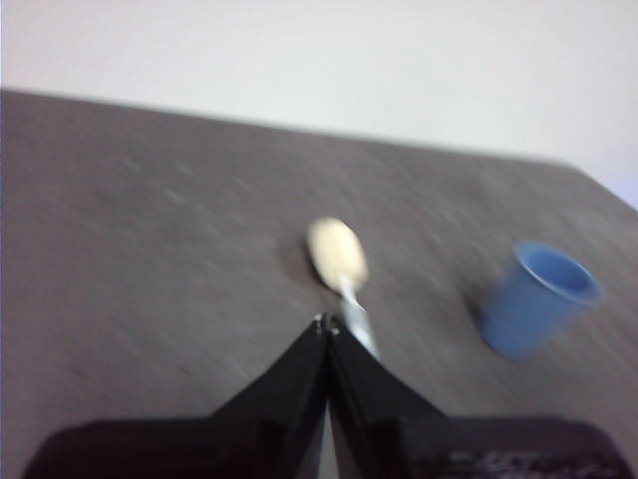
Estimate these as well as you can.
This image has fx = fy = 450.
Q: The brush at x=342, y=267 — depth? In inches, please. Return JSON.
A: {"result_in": 19.4}
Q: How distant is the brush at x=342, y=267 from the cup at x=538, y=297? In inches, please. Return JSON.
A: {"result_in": 7.8}
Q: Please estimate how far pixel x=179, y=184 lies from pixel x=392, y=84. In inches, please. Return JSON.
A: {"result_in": 17.5}
